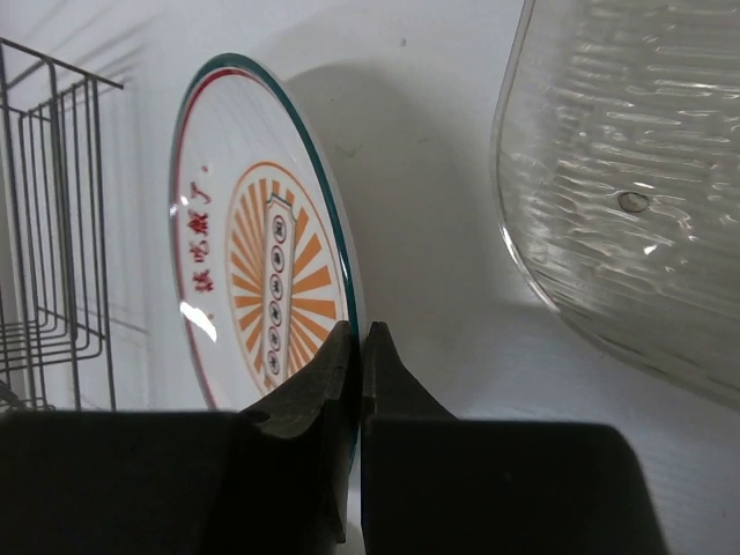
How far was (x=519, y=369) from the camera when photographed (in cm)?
15.4

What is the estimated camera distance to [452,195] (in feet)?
0.54

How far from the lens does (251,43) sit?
0.23m

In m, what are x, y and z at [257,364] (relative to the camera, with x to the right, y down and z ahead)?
(-0.061, 0.045, 0.226)

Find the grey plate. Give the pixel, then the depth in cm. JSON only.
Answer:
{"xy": [636, 197], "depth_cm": 12.6}

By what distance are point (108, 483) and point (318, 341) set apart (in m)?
0.15

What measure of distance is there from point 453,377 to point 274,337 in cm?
8.5

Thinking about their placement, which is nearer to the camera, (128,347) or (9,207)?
(128,347)

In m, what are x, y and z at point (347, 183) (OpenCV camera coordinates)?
(-0.014, -0.040, 0.198)

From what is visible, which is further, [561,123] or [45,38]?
[45,38]

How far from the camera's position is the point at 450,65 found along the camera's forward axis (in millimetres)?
161

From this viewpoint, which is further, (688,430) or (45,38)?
(45,38)

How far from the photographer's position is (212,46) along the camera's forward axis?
257 millimetres

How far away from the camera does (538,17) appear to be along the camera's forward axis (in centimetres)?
13.9

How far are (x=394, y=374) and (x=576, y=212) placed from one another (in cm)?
8.0

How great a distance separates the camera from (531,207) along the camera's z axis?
14.6cm

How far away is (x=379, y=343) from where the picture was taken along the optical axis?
118 mm

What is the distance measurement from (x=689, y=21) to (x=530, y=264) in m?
0.08
